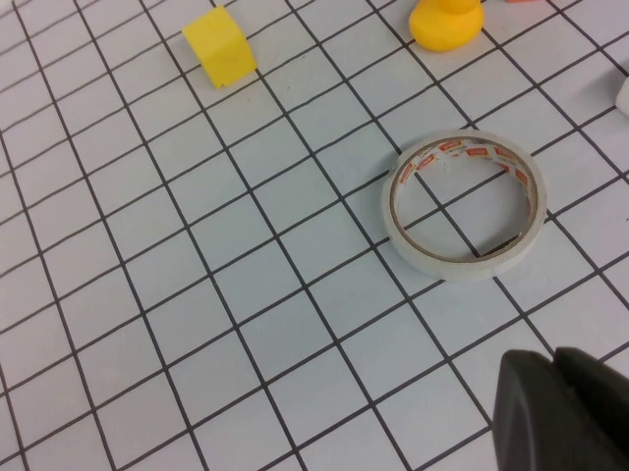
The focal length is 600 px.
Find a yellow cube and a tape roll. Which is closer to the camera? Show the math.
Yellow cube: pixel (214, 36), depth ≈ 40.8 cm
Tape roll: pixel (477, 144), depth ≈ 35.7 cm
Compare the depths: 35.7 < 40.8
Closer: tape roll
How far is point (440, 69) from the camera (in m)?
0.403
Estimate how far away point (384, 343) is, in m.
0.334
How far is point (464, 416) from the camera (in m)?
0.311
